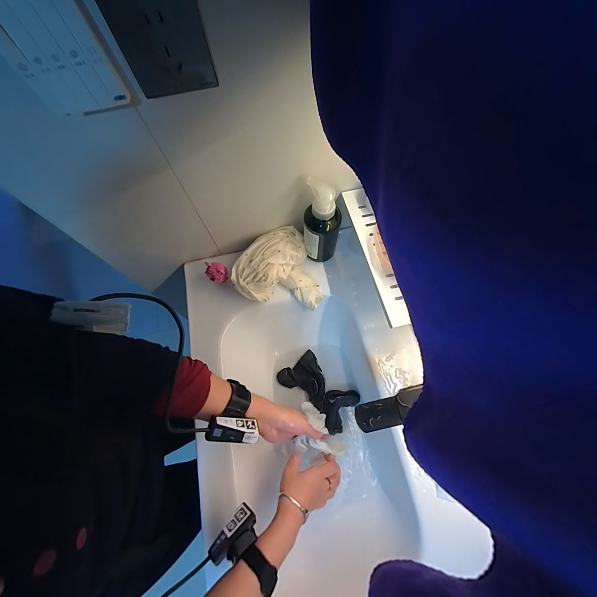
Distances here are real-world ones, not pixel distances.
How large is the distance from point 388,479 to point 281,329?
1.234 feet

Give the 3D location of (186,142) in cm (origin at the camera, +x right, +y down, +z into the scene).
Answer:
(-16.1, -22.5, 38.9)

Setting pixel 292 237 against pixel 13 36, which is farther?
pixel 292 237

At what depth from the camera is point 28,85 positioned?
0.275 m

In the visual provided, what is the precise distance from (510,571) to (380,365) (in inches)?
14.23

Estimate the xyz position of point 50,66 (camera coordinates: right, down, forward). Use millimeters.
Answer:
(-240, -225, 261)

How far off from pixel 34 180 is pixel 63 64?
0.610 feet

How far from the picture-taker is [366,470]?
1.831 ft

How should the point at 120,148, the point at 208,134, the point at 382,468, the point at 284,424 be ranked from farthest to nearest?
the point at 382,468 → the point at 284,424 → the point at 208,134 → the point at 120,148

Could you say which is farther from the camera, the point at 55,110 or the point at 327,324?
the point at 327,324

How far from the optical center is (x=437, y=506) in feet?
1.435

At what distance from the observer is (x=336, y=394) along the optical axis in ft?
1.983

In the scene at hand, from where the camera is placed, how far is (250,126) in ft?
1.308

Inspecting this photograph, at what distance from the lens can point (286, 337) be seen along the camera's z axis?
632 millimetres

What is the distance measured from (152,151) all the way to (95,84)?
0.283 feet

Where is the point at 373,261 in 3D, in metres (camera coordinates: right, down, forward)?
(0.130, -0.064, 0.465)

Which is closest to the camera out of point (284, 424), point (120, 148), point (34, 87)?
point (34, 87)

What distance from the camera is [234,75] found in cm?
32.7

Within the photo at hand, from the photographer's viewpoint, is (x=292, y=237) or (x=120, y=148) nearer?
(x=120, y=148)

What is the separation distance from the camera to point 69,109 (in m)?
0.298

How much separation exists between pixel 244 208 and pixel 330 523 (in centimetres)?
63.3

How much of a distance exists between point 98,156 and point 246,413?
415 millimetres

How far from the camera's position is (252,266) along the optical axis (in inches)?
21.22
